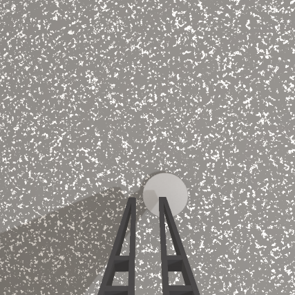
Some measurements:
Prompt: I'd like the distance from the camera to the coin seen at (x=166, y=189). Measure in mm. Digits only.
Response: 139

Prompt: What's the depth to the spot at pixel (x=293, y=73) (mm)? Digits only.
Response: 135

Prompt: In this picture, how far from the camera is the spot at pixel (x=175, y=77) (mm)? Digits only.
Response: 139

Prompt: Compute the depth of the spot at pixel (x=163, y=45) in camera coordinates. Measure in mm. Digits only.
Response: 140

Prompt: How long would a straight line from the spot at pixel (x=175, y=77) to the coin seen at (x=166, y=189) be (mm)? Digits only.
Response: 47

Prompt: What is the depth value of the spot at pixel (x=185, y=98) (mm)? Digits only.
Response: 139

Prompt: How far off is the spot at pixel (x=13, y=199) from whoever took this picture (mm)? Digits only.
Response: 147

